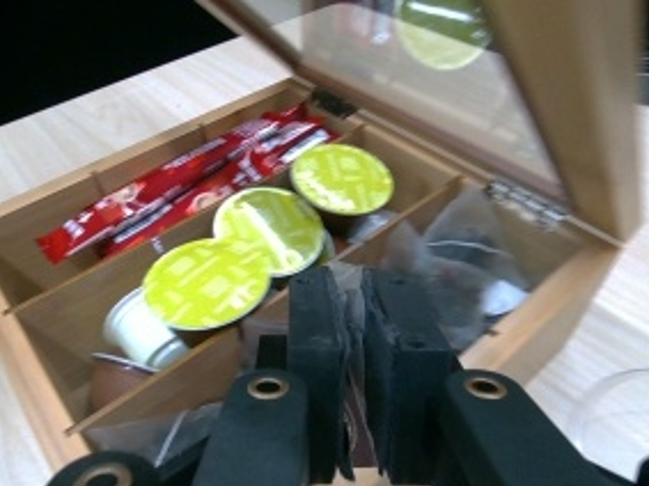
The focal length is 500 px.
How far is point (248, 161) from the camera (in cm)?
26.8
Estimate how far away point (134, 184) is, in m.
0.25
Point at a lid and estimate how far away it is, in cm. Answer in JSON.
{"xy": [207, 280], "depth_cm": 20.4}
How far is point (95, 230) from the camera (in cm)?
23.9
